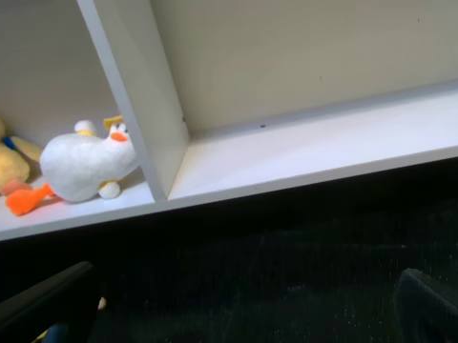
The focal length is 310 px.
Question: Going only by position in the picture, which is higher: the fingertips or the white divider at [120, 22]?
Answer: In the picture, the white divider at [120, 22] appears higher than the fingertips.

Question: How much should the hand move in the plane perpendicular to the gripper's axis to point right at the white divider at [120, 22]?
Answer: Shift 4.8 inches left and 2.4 inches up.

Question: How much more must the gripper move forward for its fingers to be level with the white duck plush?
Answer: Approximately 8.8 inches.

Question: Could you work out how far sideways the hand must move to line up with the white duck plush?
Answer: I'd say 6.9 inches left.

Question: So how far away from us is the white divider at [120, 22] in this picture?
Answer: I'd say 11.3 inches.

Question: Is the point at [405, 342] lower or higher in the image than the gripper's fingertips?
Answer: In the image, the point at [405, 342] appears lower than the gripper's fingertips.

